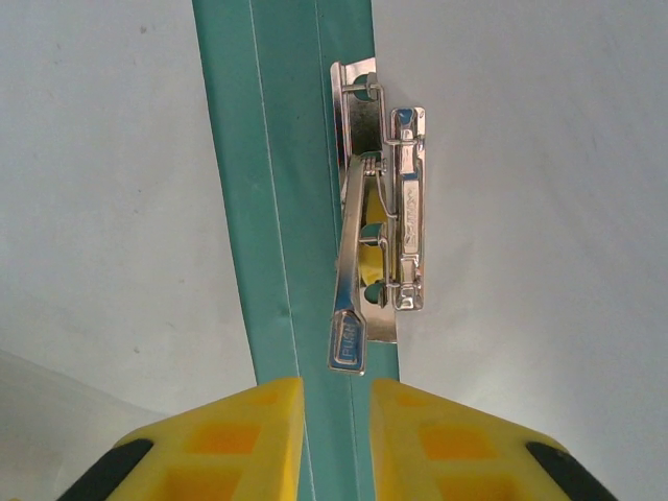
Input: After a left-right flip of the image, is the metal clip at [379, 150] to the right or left of the teal strip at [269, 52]?
1) left
2) right
Output: 1
Input: If every pixel's x is replaced by the image width minus x, which side of the teal strip does the metal clip land on, left or right?
1) right
2) left
Output: 2
